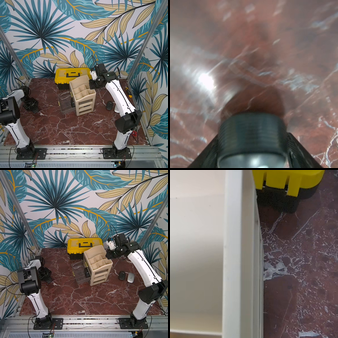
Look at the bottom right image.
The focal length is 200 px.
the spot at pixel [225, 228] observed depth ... 8cm
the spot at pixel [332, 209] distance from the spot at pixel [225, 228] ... 34cm
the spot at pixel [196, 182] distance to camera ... 13cm
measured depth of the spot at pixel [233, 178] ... 9cm
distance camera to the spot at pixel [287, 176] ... 23cm
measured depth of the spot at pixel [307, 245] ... 37cm
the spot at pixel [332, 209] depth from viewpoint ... 38cm
